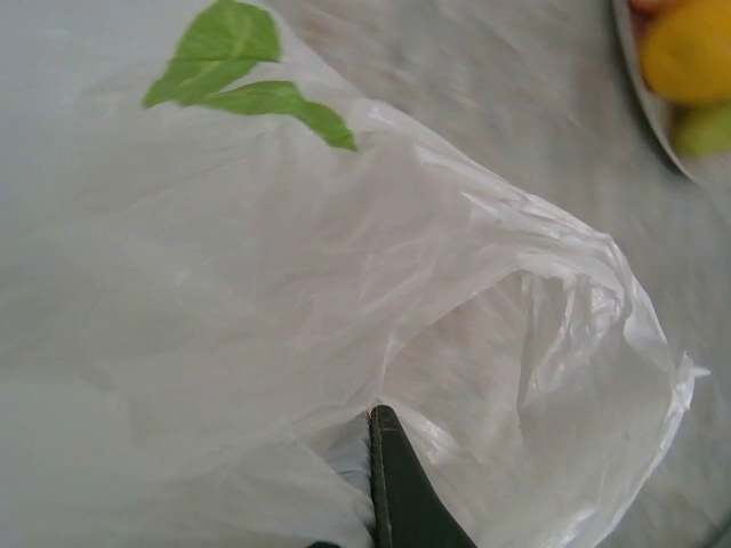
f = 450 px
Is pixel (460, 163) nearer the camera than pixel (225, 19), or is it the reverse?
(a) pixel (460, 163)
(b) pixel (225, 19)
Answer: (b) pixel (225, 19)
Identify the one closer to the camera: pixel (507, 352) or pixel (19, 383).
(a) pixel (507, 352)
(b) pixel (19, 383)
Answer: (b) pixel (19, 383)
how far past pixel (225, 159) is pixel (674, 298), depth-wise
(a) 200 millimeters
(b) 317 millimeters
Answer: (a) 200 millimeters
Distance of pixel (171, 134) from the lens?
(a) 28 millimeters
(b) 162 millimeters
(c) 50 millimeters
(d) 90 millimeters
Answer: (b) 162 millimeters
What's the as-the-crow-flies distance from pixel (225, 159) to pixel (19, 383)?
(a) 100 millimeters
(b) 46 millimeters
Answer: (a) 100 millimeters
